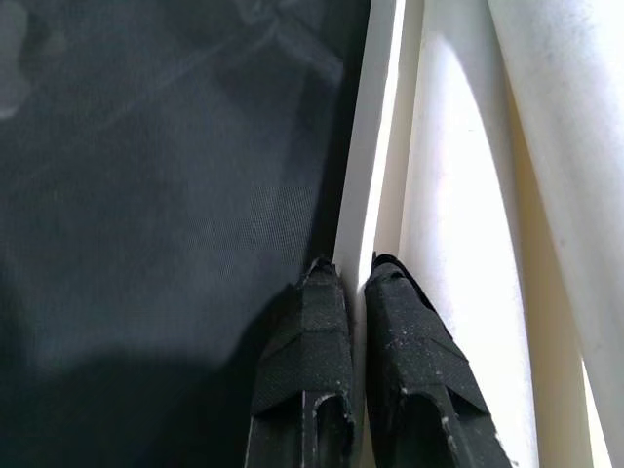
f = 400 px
**Check: pixel 325,200 nearer than 5.5 cm to camera?**
no

**What is the distance between pixel 129,201 and pixel 195,171, measured point to point? Report lengths in centimeters. Leave out the unit.**
2

**how far away is pixel 129,201 from the camera in this shot
Report lengths in centimeters. Leave out the unit.**
12

